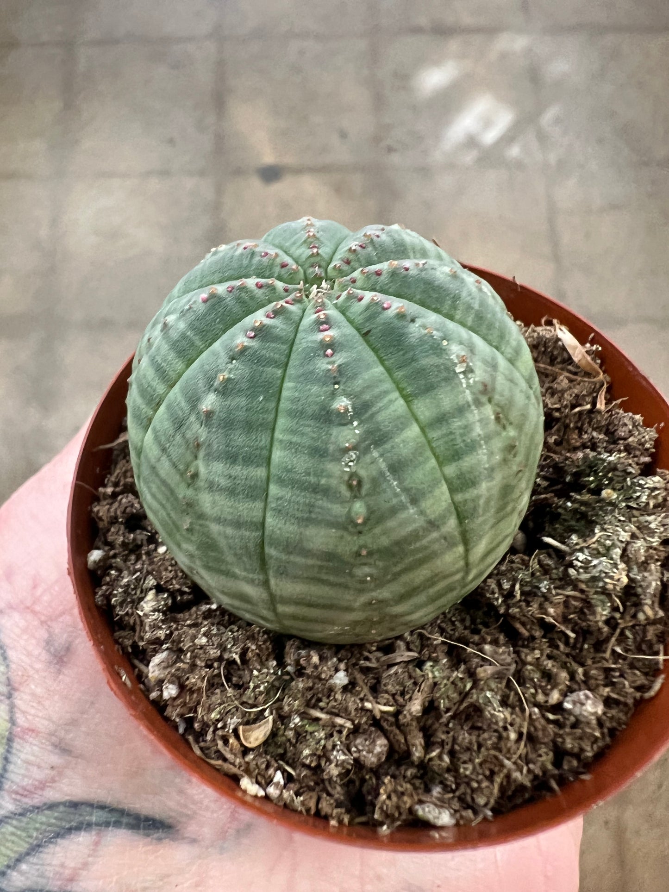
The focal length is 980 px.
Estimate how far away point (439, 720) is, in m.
0.143
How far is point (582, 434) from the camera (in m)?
0.168
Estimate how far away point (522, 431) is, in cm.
13.1
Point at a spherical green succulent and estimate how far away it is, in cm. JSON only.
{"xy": [334, 427], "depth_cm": 11.8}
